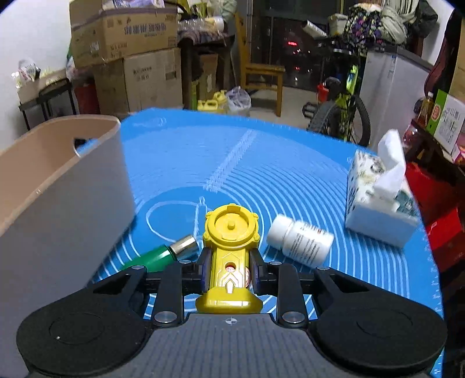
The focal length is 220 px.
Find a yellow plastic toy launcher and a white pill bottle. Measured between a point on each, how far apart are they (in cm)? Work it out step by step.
Yellow plastic toy launcher: at (229, 247), depth: about 12.2 cm
White pill bottle: at (300, 239), depth: about 19.3 cm
Difference across the image: about 6.6 cm
Depth difference = 19.3 - 12.2 = 7.1 cm
Distance = sqrt(difference across the image^2 + depth difference^2) = sqrt(6.6^2 + 7.1^2) = 9.7 cm
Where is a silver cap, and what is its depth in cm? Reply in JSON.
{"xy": [184, 247], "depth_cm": 20.3}
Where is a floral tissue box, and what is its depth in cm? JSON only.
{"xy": [377, 200], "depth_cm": 20.9}
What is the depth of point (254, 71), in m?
1.632
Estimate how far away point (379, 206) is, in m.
0.207
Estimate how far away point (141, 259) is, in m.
0.187
